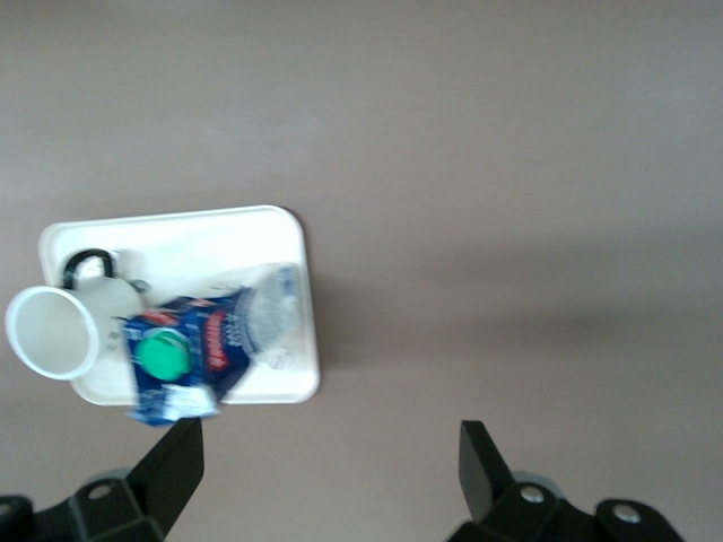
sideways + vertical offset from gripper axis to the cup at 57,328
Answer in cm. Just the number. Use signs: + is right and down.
(-31.5, 3.4)
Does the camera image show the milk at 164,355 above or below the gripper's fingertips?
Above.
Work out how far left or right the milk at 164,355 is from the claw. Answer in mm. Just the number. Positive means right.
-119
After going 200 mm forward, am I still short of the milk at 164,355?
Nope.
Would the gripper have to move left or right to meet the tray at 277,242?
left
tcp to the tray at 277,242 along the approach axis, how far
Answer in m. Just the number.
0.306
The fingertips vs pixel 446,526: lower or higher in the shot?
Higher.
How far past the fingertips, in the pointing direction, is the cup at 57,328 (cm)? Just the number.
30.1
